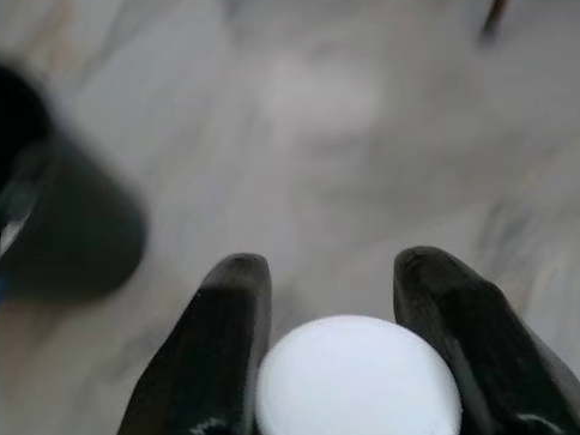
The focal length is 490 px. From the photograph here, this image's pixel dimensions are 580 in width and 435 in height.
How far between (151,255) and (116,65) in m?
0.370

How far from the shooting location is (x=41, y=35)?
964 millimetres

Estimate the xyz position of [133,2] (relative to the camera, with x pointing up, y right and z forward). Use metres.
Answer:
(0.415, -0.302, 0.949)

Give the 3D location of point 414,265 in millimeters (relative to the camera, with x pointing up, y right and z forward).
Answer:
(-9, 22, 86)

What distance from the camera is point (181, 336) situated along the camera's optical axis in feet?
0.211

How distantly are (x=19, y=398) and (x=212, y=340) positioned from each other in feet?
3.033

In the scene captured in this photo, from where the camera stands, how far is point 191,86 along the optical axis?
873 millimetres

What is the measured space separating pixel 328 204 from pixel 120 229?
32.7 centimetres

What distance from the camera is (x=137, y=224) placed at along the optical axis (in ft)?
2.624

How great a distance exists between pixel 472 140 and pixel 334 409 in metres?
0.795

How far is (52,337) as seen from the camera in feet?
2.736

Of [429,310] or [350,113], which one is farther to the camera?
[350,113]

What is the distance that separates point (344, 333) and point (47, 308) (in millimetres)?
900

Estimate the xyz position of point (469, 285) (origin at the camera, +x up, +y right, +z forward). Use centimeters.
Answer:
(-1.0, 2.7, 7.2)

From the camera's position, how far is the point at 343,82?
2.727 feet

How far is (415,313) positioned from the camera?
81 mm

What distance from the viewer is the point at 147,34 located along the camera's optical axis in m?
0.920

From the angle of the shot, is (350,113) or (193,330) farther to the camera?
(350,113)

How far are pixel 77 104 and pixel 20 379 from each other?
495 mm

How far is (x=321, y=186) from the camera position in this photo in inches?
31.20

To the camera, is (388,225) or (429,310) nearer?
(429,310)
